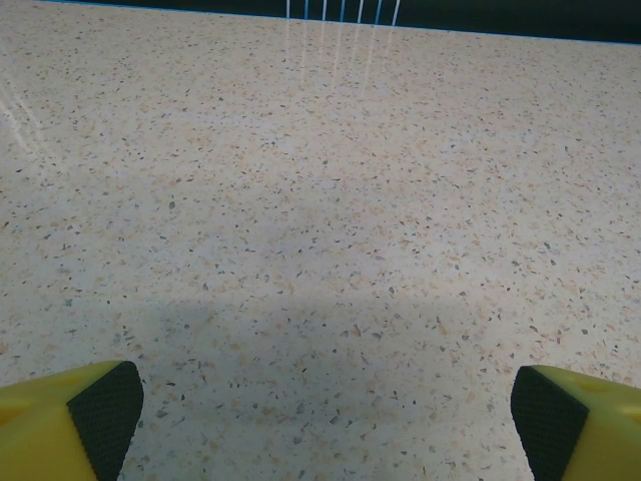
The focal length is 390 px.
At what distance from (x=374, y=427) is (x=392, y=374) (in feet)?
0.077

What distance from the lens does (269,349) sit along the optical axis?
0.556 ft

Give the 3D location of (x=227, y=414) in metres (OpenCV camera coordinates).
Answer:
(-0.036, 0.068, 0.152)

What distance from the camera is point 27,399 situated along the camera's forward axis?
71mm

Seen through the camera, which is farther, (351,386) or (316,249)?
(316,249)

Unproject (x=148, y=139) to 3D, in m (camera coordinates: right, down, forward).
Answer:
(-0.111, -0.065, 0.250)

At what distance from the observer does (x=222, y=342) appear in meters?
0.170

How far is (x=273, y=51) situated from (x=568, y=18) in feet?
1.090

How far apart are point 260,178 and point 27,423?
7.27 inches

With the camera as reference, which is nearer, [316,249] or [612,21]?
[316,249]

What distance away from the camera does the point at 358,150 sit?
0.259 metres

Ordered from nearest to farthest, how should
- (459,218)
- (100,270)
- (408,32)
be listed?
(100,270) < (459,218) < (408,32)

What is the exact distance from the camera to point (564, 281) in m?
0.206

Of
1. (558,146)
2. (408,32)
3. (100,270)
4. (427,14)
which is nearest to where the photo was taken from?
(100,270)

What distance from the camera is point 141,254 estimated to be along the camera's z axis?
0.638 feet

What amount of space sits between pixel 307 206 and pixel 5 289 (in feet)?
0.495

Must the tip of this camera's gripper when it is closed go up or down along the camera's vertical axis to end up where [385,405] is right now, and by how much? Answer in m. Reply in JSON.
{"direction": "down", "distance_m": 0.033}

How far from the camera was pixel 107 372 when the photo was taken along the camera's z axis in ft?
0.267

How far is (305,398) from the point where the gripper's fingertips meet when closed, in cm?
7.2

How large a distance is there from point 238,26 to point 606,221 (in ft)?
1.106

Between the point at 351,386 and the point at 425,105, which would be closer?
the point at 351,386

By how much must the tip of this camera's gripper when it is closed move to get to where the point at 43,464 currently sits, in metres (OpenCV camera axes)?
(-0.047, 0.003, -0.030)

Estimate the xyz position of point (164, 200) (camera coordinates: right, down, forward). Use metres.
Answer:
(-0.087, -0.022, 0.218)

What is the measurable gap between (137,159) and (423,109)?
0.674ft

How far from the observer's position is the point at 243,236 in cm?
20.6

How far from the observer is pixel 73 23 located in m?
0.340

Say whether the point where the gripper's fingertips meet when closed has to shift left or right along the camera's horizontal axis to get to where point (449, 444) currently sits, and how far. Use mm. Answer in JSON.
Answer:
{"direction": "right", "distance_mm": 49}
